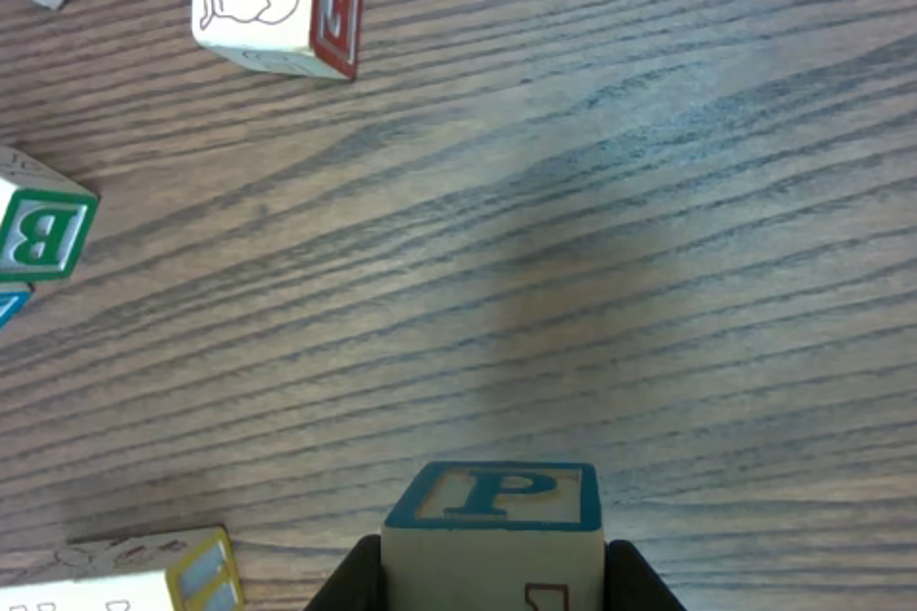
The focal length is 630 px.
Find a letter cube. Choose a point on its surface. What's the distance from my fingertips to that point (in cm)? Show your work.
Where the fingertips would meet: pixel (514, 572), depth ≈ 9.5 cm
Letter cube: pixel (493, 548), depth ≈ 7.8 cm
Ahead = object depth - fingertip depth = 7.8 - 9.5 = -1.7 cm
Right of the fingertips ≈ -0.3 cm
Down from the fingertips ≈ -0.9 cm
Total distance = √(ahead² + right² + down²) = √((-1.7)² + (-0.3)² + (-0.9)²) = 1.9 cm
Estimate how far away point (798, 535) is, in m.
0.180
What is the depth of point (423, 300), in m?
0.184
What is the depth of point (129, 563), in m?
0.186
